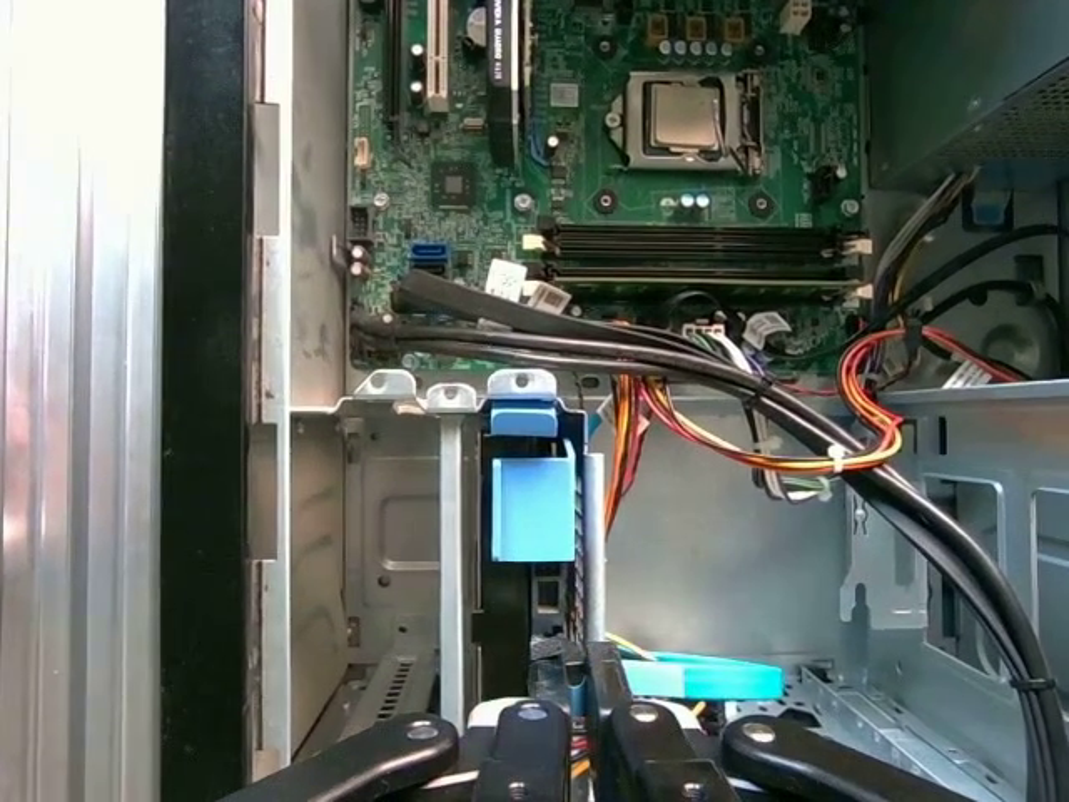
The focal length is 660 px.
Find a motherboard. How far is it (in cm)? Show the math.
Position in the image: (655, 154)
Edges: (351, 175), (861, 175)
Span in pixels = 861 - 351 = 510 px
Physical span ~ 24.3 cm
Distance from the camera = focal length * physical span / span in pixels = 660 * 24.3 / 510 = 31.4 cm
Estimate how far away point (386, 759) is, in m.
0.094
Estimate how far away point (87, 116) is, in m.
0.320
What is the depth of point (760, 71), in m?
0.314
